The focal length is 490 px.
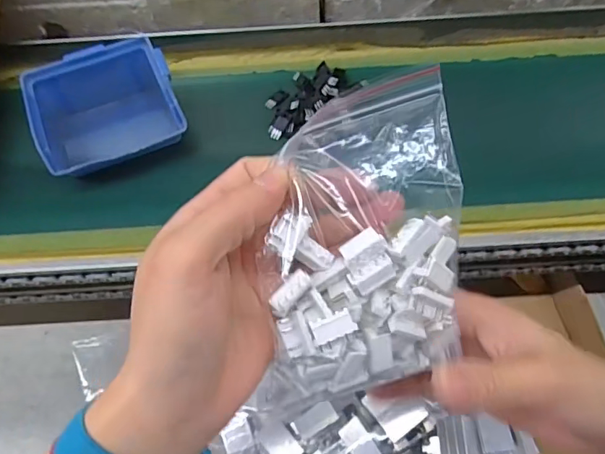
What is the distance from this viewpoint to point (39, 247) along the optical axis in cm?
34.0

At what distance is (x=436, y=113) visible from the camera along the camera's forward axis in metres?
0.206

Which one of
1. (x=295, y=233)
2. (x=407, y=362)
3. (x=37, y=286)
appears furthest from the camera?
(x=37, y=286)

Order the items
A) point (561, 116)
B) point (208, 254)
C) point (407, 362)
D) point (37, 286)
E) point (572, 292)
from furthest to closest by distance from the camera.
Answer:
point (561, 116) > point (572, 292) > point (37, 286) > point (407, 362) > point (208, 254)

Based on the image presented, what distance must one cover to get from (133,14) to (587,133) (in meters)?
0.463

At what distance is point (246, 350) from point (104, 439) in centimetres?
6.2

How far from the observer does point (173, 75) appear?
0.420 meters

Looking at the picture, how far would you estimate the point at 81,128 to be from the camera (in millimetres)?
401

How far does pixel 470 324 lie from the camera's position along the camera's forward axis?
239 millimetres

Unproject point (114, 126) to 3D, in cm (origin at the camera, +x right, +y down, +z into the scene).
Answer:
(-15.1, -8.0, 39.3)

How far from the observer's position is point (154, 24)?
48.6 cm

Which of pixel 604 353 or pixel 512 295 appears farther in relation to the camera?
pixel 512 295

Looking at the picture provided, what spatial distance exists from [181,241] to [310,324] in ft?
0.216

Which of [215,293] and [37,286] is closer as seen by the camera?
[215,293]

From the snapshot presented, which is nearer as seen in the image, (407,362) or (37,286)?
(407,362)

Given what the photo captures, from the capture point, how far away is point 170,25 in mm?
484

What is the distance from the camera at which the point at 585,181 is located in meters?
0.499

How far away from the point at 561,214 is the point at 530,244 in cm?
2.9

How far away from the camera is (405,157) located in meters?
0.200

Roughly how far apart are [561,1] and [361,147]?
389 millimetres

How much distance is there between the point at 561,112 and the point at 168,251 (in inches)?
17.92

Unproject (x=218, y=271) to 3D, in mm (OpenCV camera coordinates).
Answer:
(-32, 17, 187)

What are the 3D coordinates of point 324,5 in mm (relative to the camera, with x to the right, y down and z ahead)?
(22, -223, 491)
